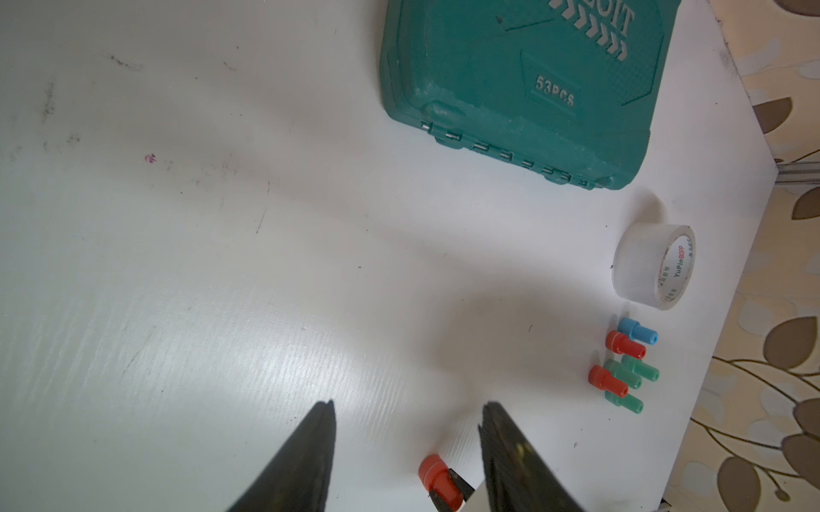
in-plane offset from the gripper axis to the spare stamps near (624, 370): 0.288 meters right / 0.212 meters down.
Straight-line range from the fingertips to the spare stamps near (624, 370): 0.416 meters.
